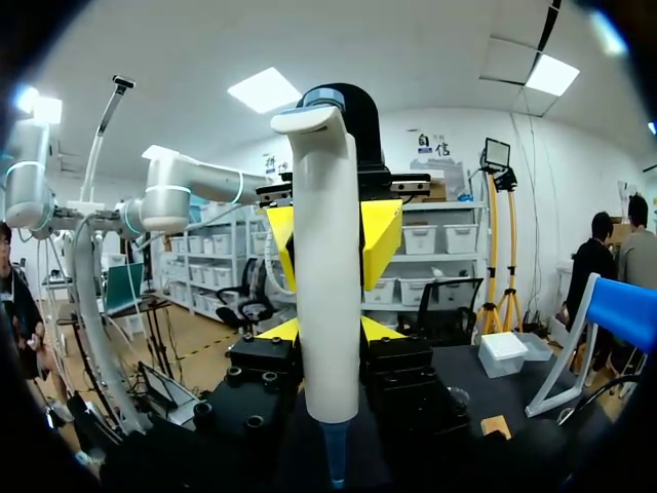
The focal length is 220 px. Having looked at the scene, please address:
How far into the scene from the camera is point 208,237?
2.560 metres

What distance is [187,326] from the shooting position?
7.526 feet

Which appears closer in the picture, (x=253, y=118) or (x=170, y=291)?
(x=253, y=118)

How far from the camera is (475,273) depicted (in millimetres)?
1808

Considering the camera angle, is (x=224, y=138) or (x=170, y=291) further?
(x=170, y=291)

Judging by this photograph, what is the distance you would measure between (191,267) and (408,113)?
357.9 centimetres

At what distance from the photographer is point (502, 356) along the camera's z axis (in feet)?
1.066

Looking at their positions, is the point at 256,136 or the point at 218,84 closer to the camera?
the point at 218,84

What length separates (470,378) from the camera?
1.184 feet

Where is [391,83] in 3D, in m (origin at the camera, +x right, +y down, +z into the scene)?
(0.584, -1.563, 1.690)

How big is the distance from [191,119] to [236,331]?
2.754 m

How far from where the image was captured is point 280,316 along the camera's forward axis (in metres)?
2.065

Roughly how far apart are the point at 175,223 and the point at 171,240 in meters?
3.617

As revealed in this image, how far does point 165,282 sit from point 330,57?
4515 mm

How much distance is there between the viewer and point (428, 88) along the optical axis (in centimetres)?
168.7

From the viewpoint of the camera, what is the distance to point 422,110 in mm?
2064

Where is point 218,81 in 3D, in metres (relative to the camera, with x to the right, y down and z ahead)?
(-1.114, -1.541, 1.457)
